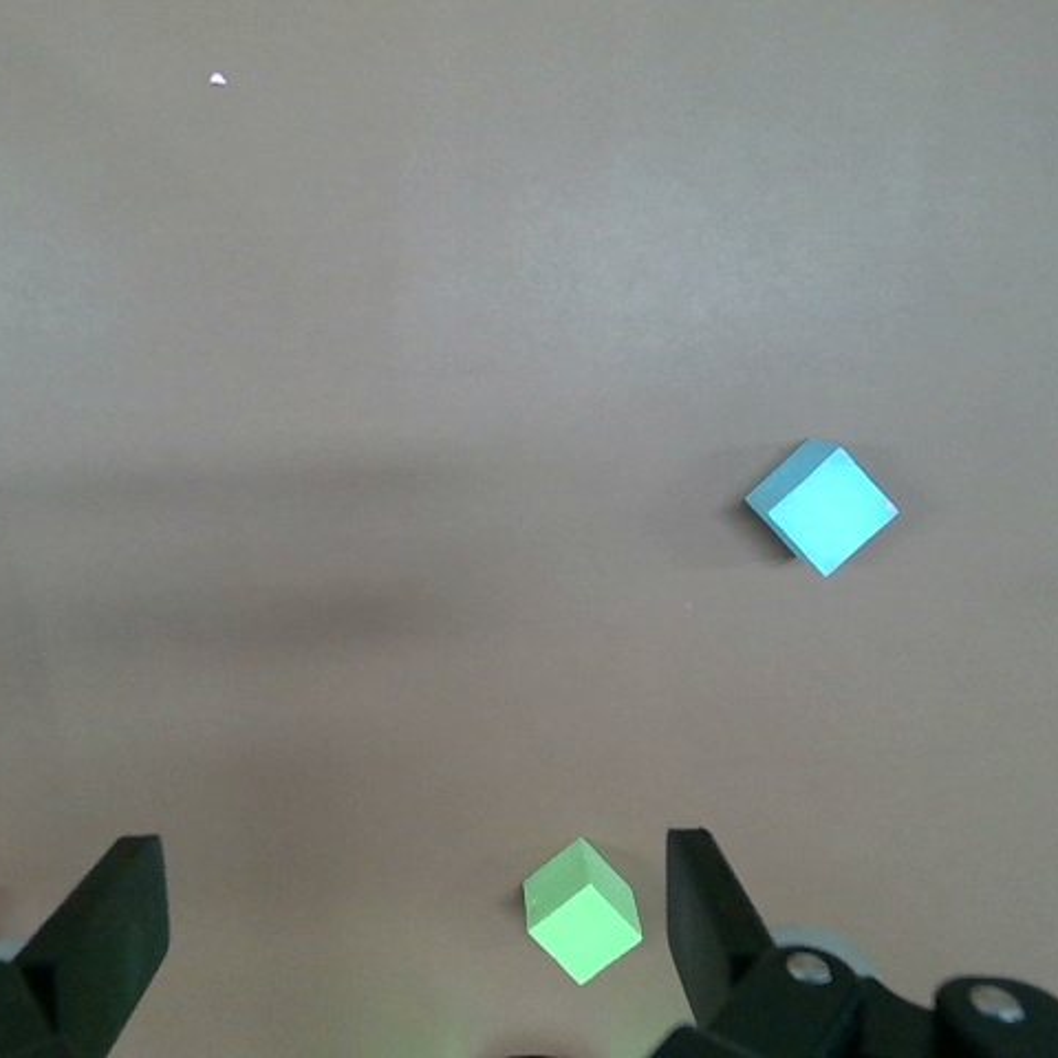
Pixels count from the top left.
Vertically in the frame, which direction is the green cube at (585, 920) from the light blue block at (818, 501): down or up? Down.
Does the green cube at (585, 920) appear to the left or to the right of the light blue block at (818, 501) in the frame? Left.
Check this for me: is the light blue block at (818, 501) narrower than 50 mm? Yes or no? No.
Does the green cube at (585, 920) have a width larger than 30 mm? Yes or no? Yes.
